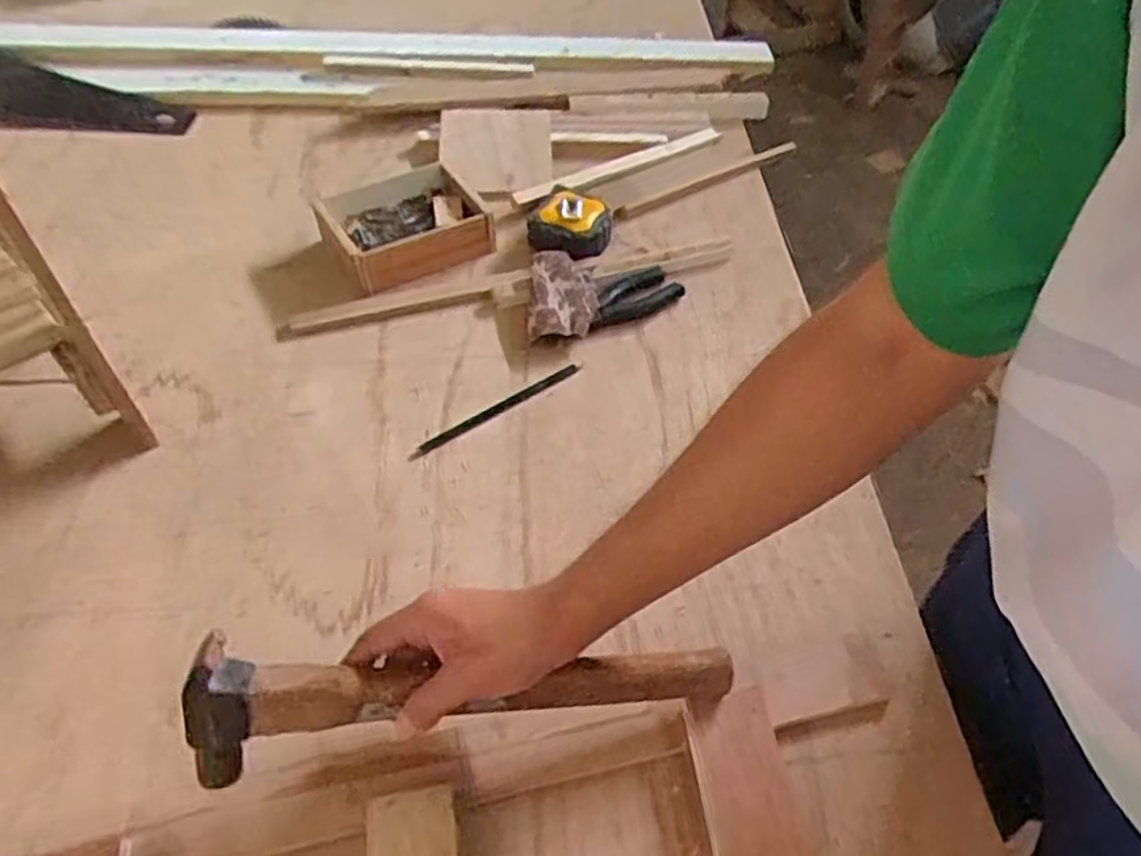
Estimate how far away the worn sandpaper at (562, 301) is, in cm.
73.7
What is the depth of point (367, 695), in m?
0.460
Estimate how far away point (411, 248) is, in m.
0.758
